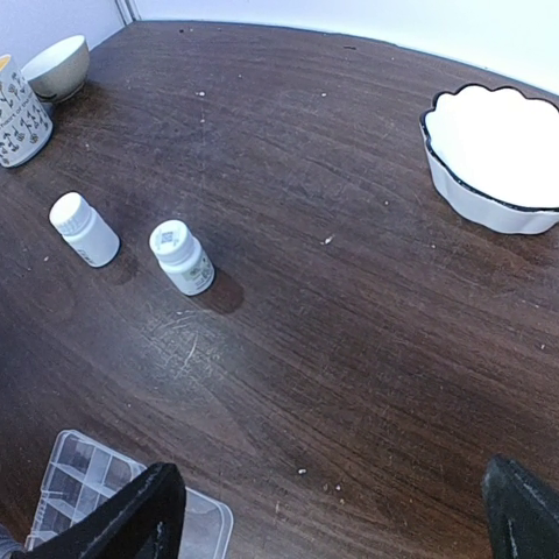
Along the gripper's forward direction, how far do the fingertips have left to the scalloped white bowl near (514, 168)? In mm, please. 232 millimetres
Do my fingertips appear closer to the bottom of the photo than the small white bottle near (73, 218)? Yes
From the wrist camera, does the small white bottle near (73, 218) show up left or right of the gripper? Left
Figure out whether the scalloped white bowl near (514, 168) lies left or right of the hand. Right
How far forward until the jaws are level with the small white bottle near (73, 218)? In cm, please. 16.9 centimetres
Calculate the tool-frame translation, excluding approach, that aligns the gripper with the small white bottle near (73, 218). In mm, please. 179 millimetres left / 30 millimetres up
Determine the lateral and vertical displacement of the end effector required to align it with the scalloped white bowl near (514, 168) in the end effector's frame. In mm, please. 147 millimetres right / 53 millimetres up
